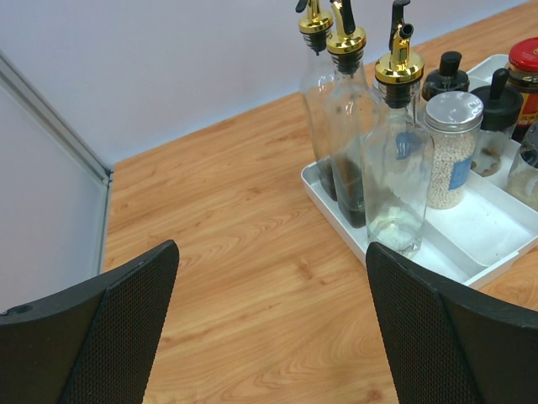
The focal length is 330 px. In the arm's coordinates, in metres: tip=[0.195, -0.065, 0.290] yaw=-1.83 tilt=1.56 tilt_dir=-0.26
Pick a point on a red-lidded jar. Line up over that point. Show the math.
Red-lidded jar: pixel (522, 65)
Going straight down, the gripper lands at: (342, 384)
Error right in the picture: about 0.272 m
Error up in the picture: about 0.305 m
Picture right, in the arm's axes = (cos(yaw), sin(yaw)) = (cos(-1.83), sin(-1.83)) = (-0.256, -0.967)
Picture up, in the arm's axes = (-sin(yaw), cos(yaw)) = (0.967, -0.256)
Move = error right * picture right + error up * picture up = 0.272 * (-0.256, -0.967) + 0.305 * (0.967, -0.256) = (0.225, -0.341) m
Target = tip + move = (0.195, -0.065) + (0.225, -0.341) = (0.420, -0.406) m
Length of the move = sqrt(0.225^2 + (-0.341)^2) = 0.409 m
Lined up before the move (within 0.02 m)? 0.409 >= 0.02, so no
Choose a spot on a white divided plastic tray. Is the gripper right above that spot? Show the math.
White divided plastic tray: pixel (473, 241)
Going straight down, the gripper lands at: (342, 384)
Error right in the picture: about 0.184 m
Error up in the picture: about 0.149 m
Picture right, in the arm's axes = (cos(yaw), sin(yaw)) = (cos(-1.83), sin(-1.83)) = (-0.256, -0.967)
Picture up, in the arm's axes = (-sin(yaw), cos(yaw)) = (0.967, -0.256)
Move = error right * picture right + error up * picture up = 0.184 * (-0.256, -0.967) + 0.149 * (0.967, -0.256) = (0.097, -0.216) m
Target = tip + move = (0.195, -0.065) + (0.097, -0.216) = (0.292, -0.281) m
Length of the move = sqrt(0.097^2 + (-0.216)^2) = 0.237 m
Lined up (within 0.02 m)? 0.237 >= 0.02, so no
